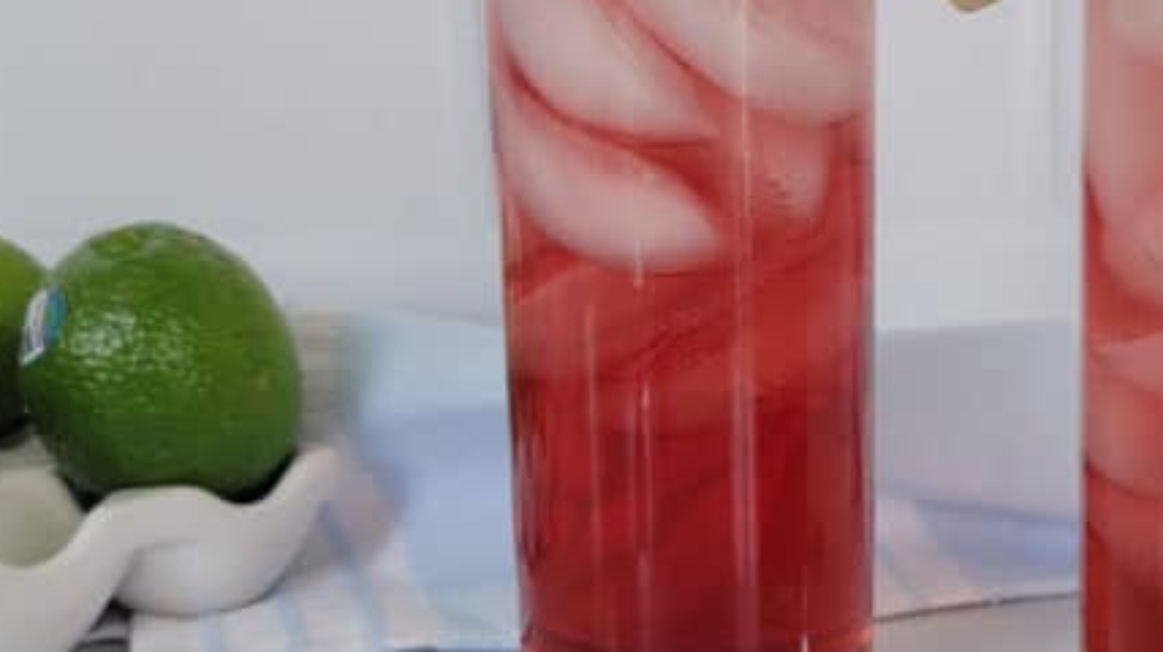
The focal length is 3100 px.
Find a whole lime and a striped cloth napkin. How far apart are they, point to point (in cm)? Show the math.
Whole lime: at (161, 365), depth ≈ 51.7 cm
Striped cloth napkin: at (455, 520), depth ≈ 55.4 cm
Offset across the image ≈ 5.2 cm
Depth offset = 55.4 - 51.7 = 3.7 cm
Distance = sqrt(offset across the image^2 + depth offset^2) = sqrt(5.2^2 + 3.7^2) = 6.4 cm
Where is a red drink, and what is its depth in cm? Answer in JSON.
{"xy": [686, 313], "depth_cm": 44.6}
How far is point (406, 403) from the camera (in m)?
0.575
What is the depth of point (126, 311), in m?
0.517
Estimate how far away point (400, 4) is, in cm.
63.2
